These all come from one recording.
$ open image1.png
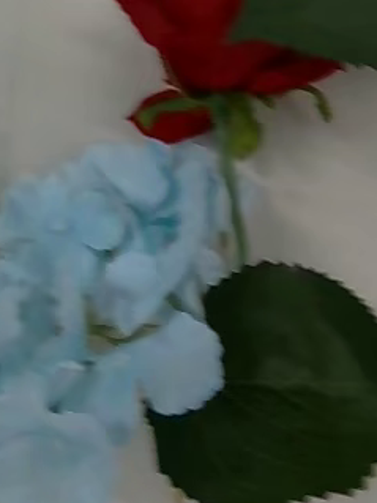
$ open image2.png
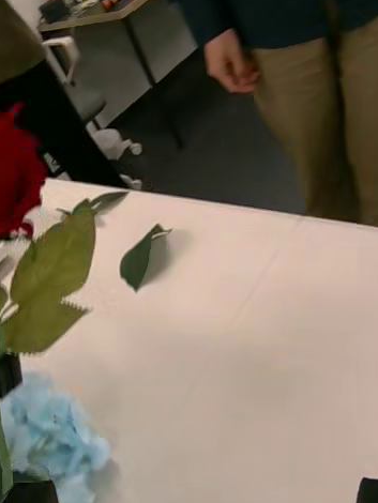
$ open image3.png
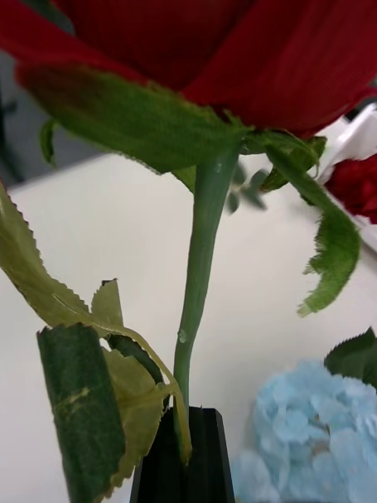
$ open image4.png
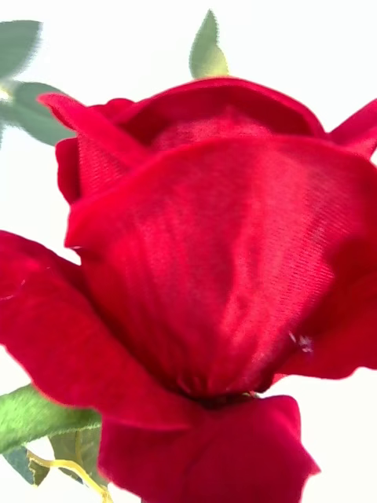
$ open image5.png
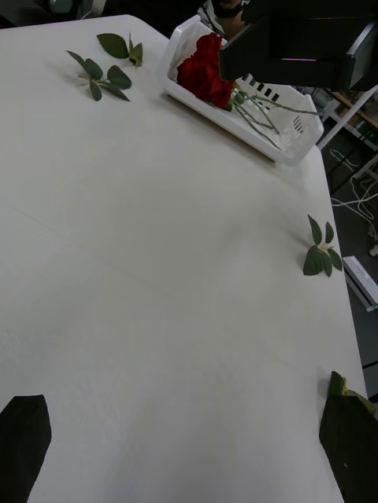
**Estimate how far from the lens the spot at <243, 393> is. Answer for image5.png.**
305 millimeters

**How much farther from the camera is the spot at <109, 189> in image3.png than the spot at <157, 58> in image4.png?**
225 millimeters

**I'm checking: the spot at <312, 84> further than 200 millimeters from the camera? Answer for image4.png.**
yep

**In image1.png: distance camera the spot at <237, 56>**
211 millimeters

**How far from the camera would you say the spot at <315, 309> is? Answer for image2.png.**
441 millimeters

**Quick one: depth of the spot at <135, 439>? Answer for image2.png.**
412 millimeters

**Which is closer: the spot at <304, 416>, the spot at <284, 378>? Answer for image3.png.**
the spot at <304, 416>

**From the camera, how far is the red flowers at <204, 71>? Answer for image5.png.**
613 millimeters

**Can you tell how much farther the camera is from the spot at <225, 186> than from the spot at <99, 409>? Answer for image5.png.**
309 millimeters

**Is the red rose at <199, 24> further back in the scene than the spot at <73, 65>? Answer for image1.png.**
nope

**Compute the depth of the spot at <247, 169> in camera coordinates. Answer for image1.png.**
280 millimeters

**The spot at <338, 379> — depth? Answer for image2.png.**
378 millimeters

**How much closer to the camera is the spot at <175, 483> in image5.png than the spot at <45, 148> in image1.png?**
88 millimeters

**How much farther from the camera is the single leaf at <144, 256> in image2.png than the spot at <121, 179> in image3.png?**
92 millimeters

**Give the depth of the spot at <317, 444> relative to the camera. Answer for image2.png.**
344 millimeters

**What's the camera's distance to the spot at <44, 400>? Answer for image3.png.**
308 millimeters

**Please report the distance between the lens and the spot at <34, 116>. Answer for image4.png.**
226 millimeters

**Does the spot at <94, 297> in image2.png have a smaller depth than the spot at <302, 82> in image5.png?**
nope

